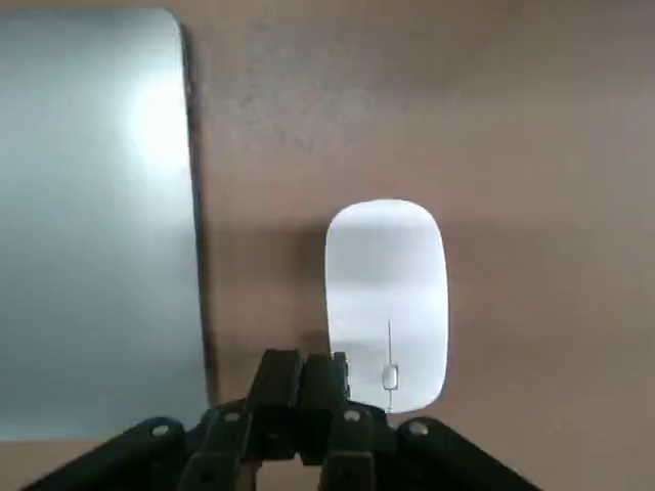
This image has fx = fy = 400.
(1) Quick question, how long is the mouse?
1. 110 mm
2. 76 mm
Solution: 1
(2) How wide is the mouse from the gripper's point of view?
1. 112 mm
2. 60 mm
3. 32 mm
Solution: 2
(3) The mouse is how far from the camera?
1. 272 mm
2. 194 mm
3. 138 mm
4. 98 mm
Solution: 2
